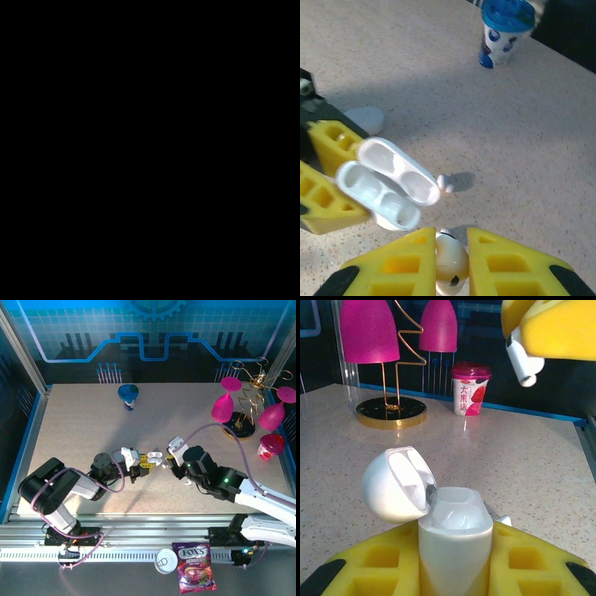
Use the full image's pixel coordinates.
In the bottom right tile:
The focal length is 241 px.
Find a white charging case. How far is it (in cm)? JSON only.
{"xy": [454, 537], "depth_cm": 5.8}
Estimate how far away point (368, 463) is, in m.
0.377
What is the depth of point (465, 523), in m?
0.062
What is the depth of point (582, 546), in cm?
26.1
